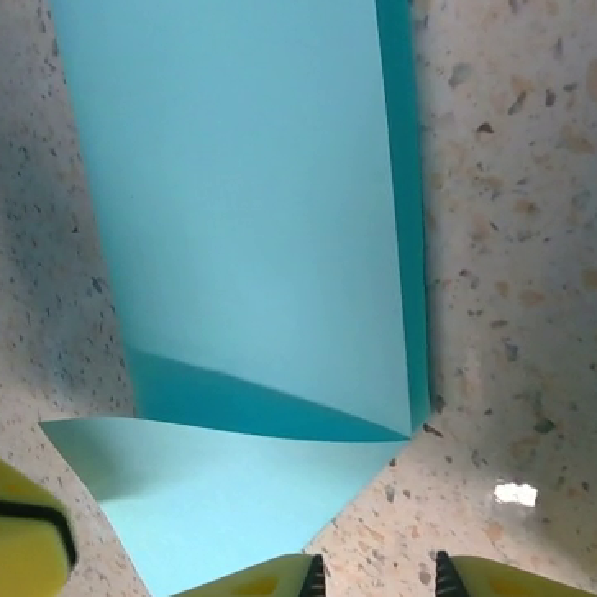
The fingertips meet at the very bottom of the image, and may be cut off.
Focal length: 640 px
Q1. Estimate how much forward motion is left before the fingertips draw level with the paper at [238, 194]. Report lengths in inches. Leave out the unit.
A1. 2.0

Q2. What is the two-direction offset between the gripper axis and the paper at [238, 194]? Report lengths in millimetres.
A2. 26 left and 45 up

